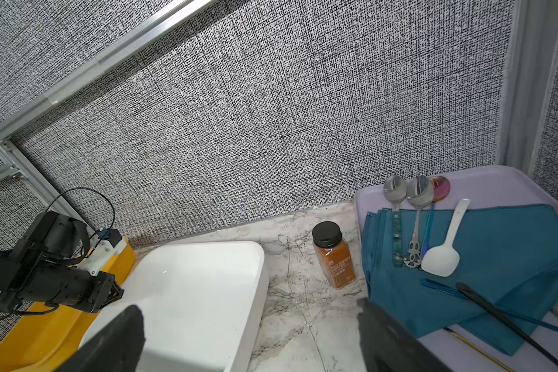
[INFO] estimated width of the spice jar: 0.05 m
[INFO] real length of the spice jar: 0.11 m
[INFO] the spice jar camera distance: 0.34 m
[INFO] range to the teal cloth: 0.30 m
